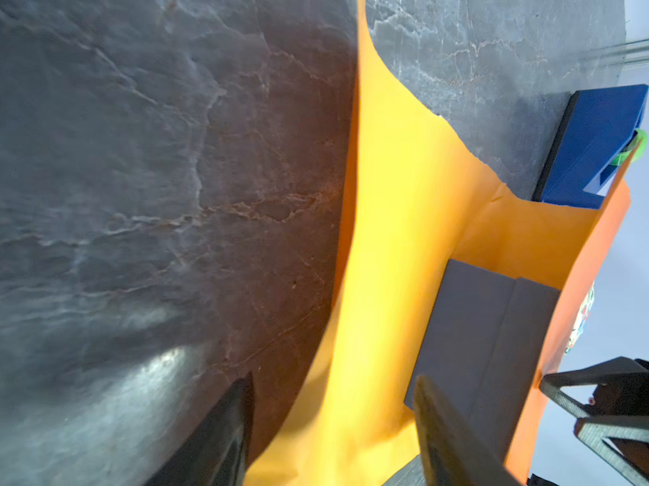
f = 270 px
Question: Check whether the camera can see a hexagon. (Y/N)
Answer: N

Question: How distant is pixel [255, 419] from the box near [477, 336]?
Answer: That's roughly 16.8 centimetres.

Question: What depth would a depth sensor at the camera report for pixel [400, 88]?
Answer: Looks like 14.8 centimetres.

